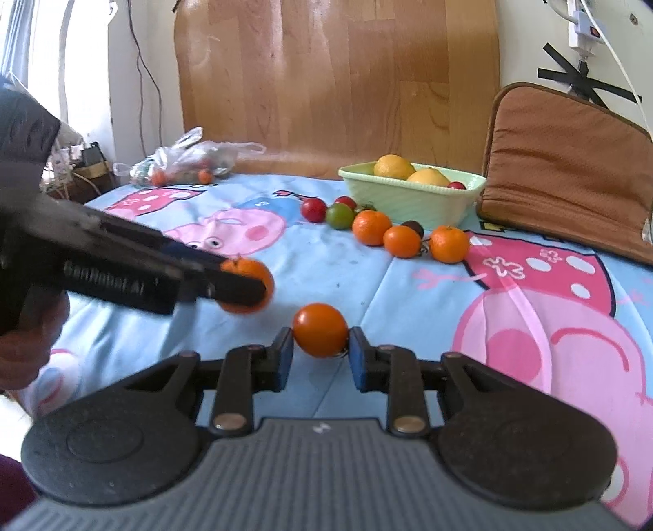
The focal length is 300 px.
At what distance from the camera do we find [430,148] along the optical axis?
499 millimetres

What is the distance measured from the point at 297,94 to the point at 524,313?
1.847 feet

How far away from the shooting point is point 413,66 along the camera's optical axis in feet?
1.385

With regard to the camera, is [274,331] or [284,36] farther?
[284,36]

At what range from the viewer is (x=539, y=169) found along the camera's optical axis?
15.65 inches

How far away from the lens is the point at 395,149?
52.9cm

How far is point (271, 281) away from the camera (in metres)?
0.193

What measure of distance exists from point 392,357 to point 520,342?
13.1 cm

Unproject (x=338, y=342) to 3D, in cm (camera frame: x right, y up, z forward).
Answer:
(0.9, -3.6, 13.9)

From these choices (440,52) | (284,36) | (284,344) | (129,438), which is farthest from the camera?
(284,36)

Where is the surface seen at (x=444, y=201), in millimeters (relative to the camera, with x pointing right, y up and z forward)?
(130, 65, 295)

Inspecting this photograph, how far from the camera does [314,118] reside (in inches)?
22.17

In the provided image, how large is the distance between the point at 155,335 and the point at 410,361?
0.567 ft

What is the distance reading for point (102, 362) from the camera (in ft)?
0.526

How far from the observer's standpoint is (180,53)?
605 millimetres

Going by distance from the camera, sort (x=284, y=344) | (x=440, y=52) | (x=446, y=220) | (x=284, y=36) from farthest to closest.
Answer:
(x=284, y=36) → (x=440, y=52) → (x=446, y=220) → (x=284, y=344)

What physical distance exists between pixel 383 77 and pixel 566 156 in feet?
1.147

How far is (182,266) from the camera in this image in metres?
0.130

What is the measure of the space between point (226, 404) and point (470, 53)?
550 millimetres

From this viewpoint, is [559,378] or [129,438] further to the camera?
[559,378]

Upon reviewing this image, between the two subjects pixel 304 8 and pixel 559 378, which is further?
pixel 304 8

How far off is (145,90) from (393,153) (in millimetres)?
742

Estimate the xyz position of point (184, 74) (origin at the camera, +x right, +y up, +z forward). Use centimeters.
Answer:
(-36.2, 50.6, 63.9)
